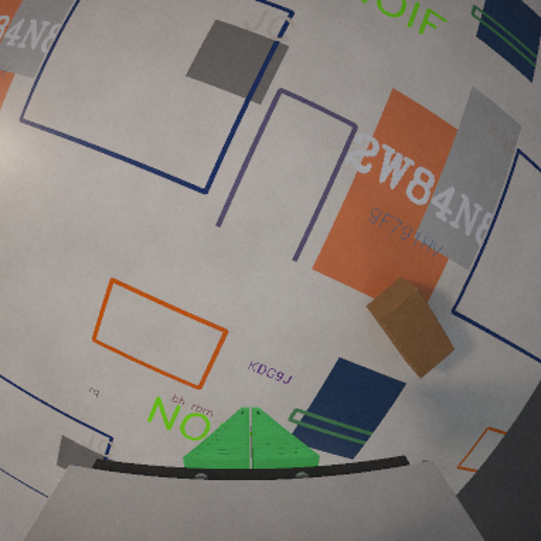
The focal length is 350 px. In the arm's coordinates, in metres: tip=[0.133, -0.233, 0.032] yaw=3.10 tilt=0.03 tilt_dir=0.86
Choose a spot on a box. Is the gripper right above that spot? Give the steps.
Box: pixel (411, 326)
Where the gripper would land: (250, 339)
Error right in the image ≈ 0.111 m
Error up in the image ≈ 0.019 m
Image right, in the arm's axes = (cos(yaw), sin(yaw)) = (cos(3.10), sin(3.10)) = (-0.999, 0.042)
Image up, in the arm's axes = (-sin(yaw), cos(yaw)) = (-0.042, -0.999)
Move = error right × image right + error up × image up = 0.111 × (-0.999, 0.042) + 0.019 × (-0.042, -0.999) = (-0.112, -0.014) m
Goal = tip + move = (0.133, -0.233) + (-0.112, -0.014) = (0.021, -0.247) m
Length of the move = √((-0.112)² + (-0.014)²) = 0.113 m
Lined up (within 0.02 m)? 0.113 ≥ 0.02, so no
